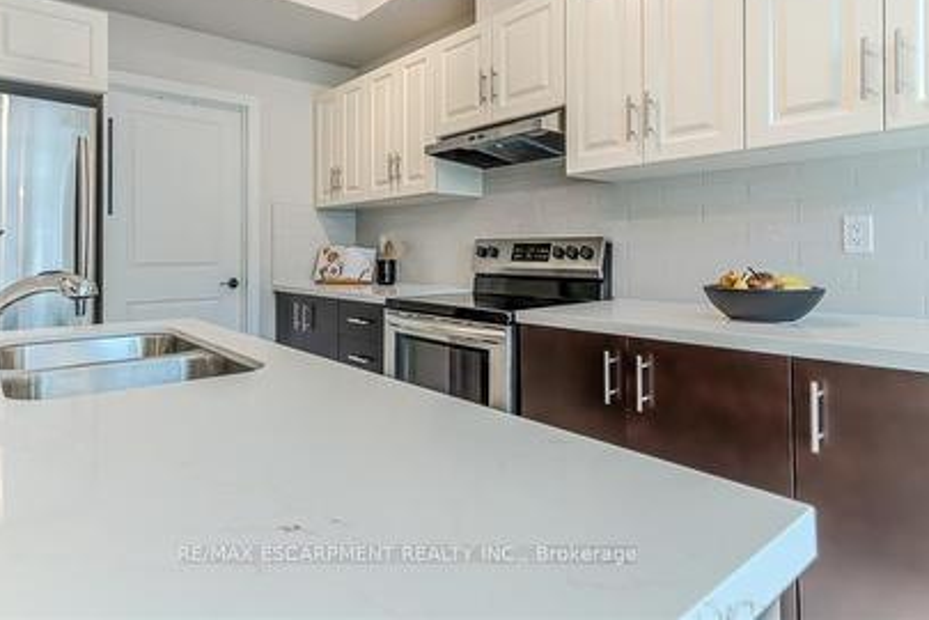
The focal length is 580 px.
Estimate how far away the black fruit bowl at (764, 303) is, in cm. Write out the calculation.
Edge pixels: (703, 291), (825, 293)
Physical size ≈ 33.7 cm
Size in pixels = √((825 − 703)² + (293 − 291)²) = 122 px
Depth = focal length × physical size / size in pixels = 580 × 33.7 / 122 = 160.2 cm
